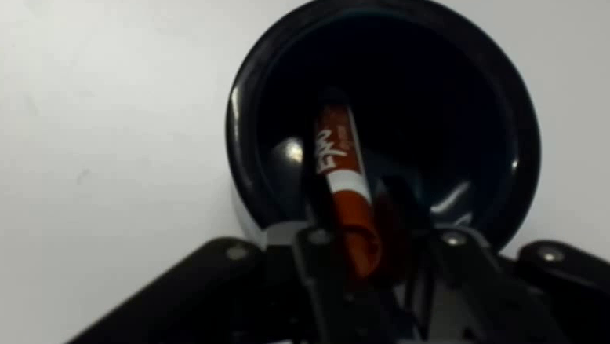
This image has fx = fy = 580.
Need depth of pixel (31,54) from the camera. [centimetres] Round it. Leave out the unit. 27
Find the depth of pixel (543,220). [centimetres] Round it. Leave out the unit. 30
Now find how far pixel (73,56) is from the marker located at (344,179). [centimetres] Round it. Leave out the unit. 17
